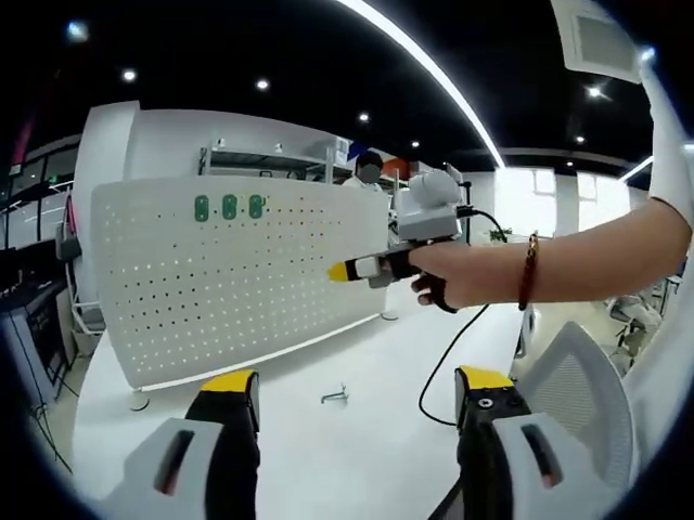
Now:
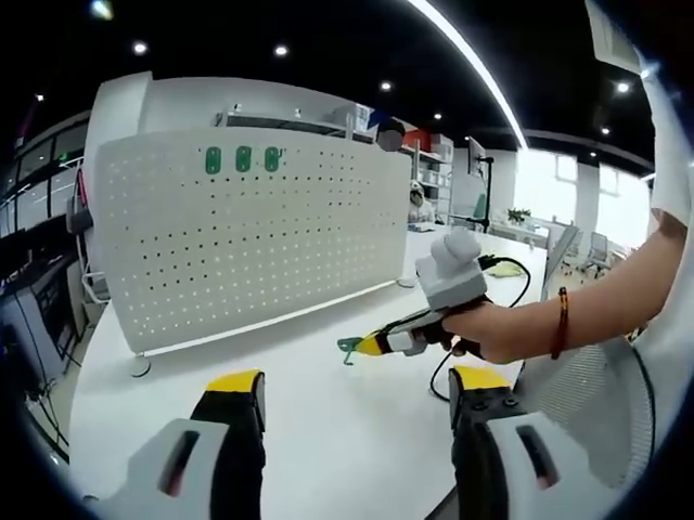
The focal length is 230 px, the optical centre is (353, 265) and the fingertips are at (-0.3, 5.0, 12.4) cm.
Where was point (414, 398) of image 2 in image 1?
[406, 422]
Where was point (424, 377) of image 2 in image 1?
[414, 401]
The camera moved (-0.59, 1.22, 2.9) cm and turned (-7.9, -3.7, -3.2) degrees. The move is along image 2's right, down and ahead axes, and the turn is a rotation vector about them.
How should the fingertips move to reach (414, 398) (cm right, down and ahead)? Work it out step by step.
Same point in image 1: (406, 422)
Lens distortion: too large to triangulate
Depth: about 27.3 cm
Right of the camera: about 8.6 cm
Down from the camera: about 18.5 cm
Offset = (right, down, depth) - fingertips = (8.6, 18.5, 27.3) - (-0.3, 5.0, 12.4) = (8.9, 13.5, 14.9) cm
If I closed now, would that point be between the fingertips? no
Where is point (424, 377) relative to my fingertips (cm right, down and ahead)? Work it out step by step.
Same point in image 1: (414, 401)
Lens distortion: too large to triangulate
Depth: about 31.1 cm
Right of the camera: about 11.0 cm
Down from the camera: about 17.3 cm
Offset = (right, down, depth) - fingertips = (11.0, 17.3, 31.1) - (-0.3, 5.0, 12.4) = (11.3, 12.3, 18.7) cm
If I closed now, would that point be between the fingertips? no
